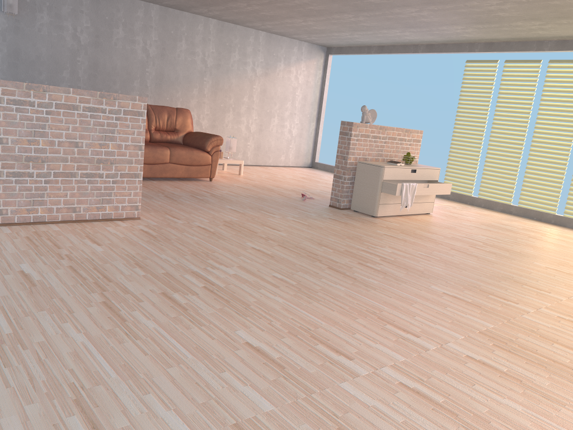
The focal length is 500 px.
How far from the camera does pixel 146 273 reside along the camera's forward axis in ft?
10.0

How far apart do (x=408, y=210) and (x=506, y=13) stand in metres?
2.51

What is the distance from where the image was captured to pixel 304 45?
973cm

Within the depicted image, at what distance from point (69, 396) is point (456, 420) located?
4.69ft

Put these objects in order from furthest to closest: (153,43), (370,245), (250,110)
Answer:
1. (250,110)
2. (153,43)
3. (370,245)

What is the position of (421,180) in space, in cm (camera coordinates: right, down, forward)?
(168, -44, 618)

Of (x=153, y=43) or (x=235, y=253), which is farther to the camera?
(x=153, y=43)

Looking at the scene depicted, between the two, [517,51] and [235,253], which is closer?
[235,253]

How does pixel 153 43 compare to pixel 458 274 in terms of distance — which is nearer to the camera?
pixel 458 274

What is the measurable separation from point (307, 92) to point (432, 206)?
4.53m

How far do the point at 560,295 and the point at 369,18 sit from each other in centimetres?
466

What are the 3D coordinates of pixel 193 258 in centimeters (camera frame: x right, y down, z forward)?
(-65, 30, 347)

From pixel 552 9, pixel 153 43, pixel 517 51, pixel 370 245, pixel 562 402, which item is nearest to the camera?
pixel 562 402

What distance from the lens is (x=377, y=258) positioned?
4053 millimetres

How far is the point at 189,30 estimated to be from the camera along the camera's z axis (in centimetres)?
814

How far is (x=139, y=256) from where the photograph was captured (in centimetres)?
336

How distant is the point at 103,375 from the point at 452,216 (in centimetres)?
552

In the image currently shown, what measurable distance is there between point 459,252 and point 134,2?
6.00 meters

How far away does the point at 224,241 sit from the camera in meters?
4.01

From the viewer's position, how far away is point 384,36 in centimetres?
808

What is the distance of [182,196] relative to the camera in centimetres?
569

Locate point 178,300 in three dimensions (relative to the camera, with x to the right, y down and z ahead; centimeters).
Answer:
(-59, 47, 271)

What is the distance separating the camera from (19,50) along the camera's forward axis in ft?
21.9
